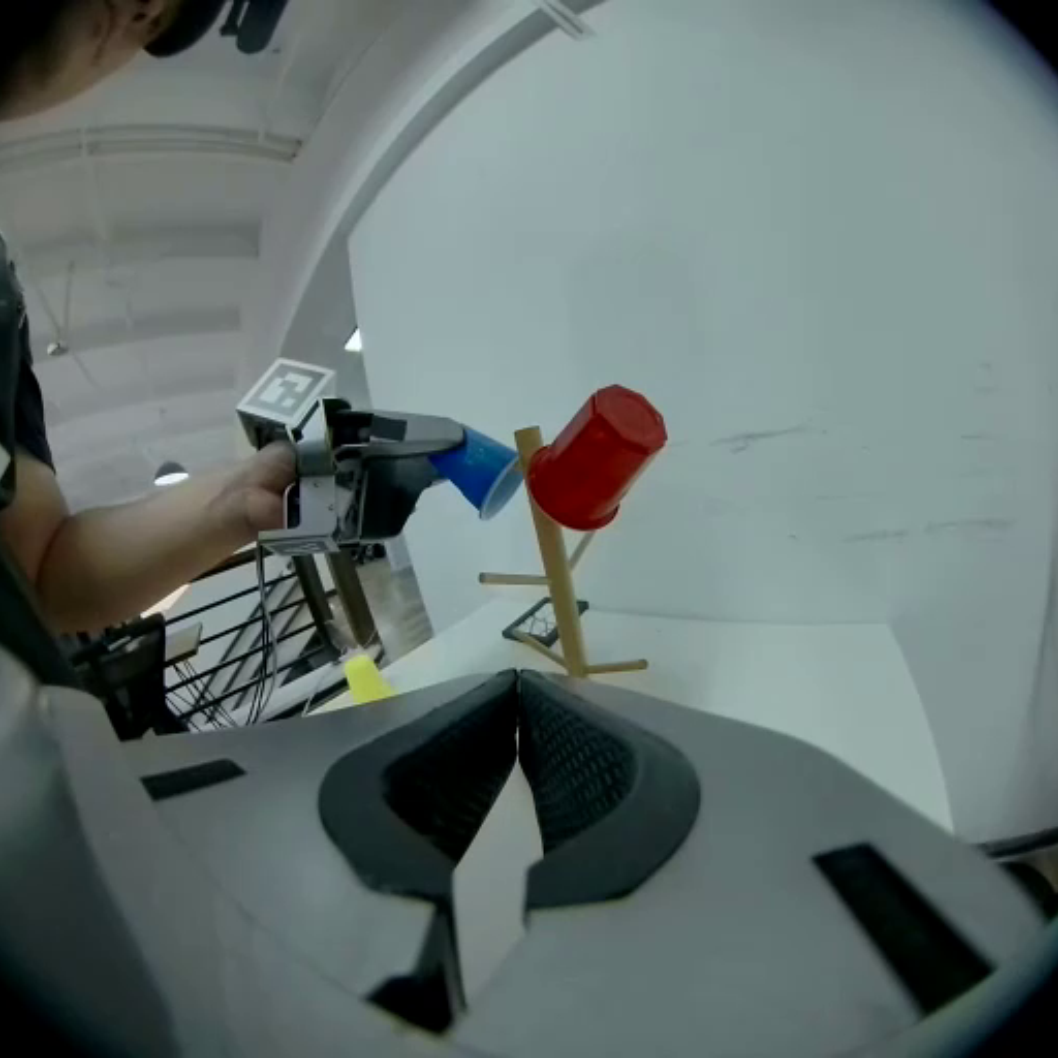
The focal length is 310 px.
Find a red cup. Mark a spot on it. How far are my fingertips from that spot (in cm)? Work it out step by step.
Where the fingertips would meet: at (502, 672), depth ≈ 10.7 cm
Red cup: at (579, 480), depth ≈ 18.3 cm
Forward = object depth - fingertip depth = 18.3 - 10.7 = 7.6 cm
Right of the fingertips ≈ 4.1 cm
Down from the fingertips ≈ -8.0 cm
Distance = sqrt(forward^2 + right^2 + down^2) = sqrt(7.6^2 + 4.1^2 + (-8.0)^2) = 11.8 cm
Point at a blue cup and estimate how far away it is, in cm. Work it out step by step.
Location: (484, 468)
Edges: (459, 488), (505, 446)
Size in pixels = sqrt((505 - 459)^2 + (488 - 446)^2) = 62 px
True size ≈ 5.2 cm
Depth = focal length * true size / size in pixels = 310 * 5.2 / 62 = 26.0 cm
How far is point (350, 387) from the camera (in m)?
3.905
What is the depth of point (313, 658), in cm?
204.4
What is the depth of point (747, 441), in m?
0.376
